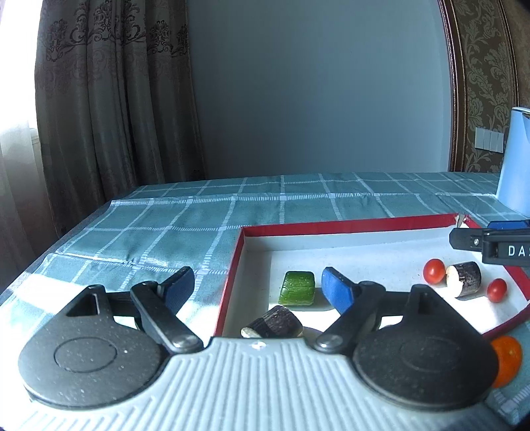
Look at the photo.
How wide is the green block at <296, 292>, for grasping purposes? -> Approx. 3 cm.
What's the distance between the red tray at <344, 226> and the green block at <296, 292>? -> Approx. 12 cm.
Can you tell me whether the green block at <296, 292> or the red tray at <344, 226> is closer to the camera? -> The green block.
